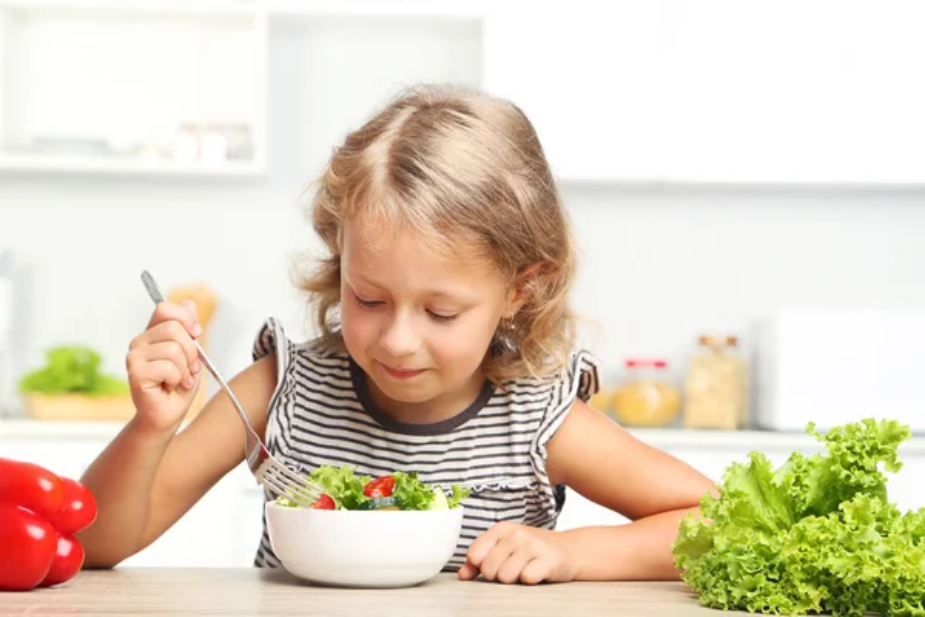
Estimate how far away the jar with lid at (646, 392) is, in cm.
343.2
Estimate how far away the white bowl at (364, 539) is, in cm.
108.7
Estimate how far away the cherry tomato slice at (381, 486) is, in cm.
113.5
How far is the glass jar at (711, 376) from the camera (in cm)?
346.5
